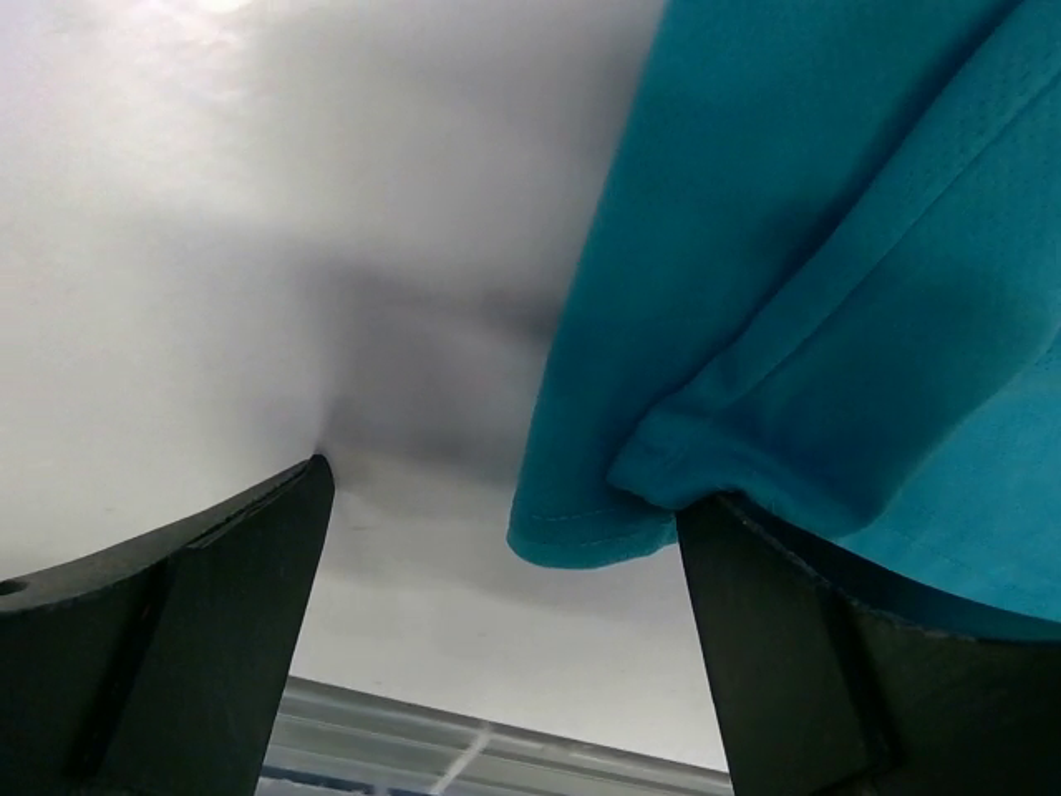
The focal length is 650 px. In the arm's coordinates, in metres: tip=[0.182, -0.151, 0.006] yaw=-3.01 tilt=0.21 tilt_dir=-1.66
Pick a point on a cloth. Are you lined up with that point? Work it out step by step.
Cloth: pixel (813, 319)
Where the gripper would land: (502, 467)
Offset right in the picture ≈ 0.056 m
Offset up in the picture ≈ 0.048 m
Picture right, in the arm's axes = (cos(yaw), sin(yaw)) = (cos(-3.01), sin(-3.01)) = (-0.991, -0.131)
Picture up, in the arm's axes = (-sin(yaw), cos(yaw)) = (0.131, -0.991)
Move = offset right × picture right + offset up × picture up = 0.056 × (-0.991, -0.131) + 0.048 × (0.131, -0.991) = (-0.049, -0.055) m
New position = tip + move = (0.182, -0.151) + (-0.049, -0.055) = (0.133, -0.206) m
Length of the move = √((-0.049)² + (-0.055)²) = 0.074 m
Lined up (within 0.02 m)? 0.074 ≥ 0.02, so no
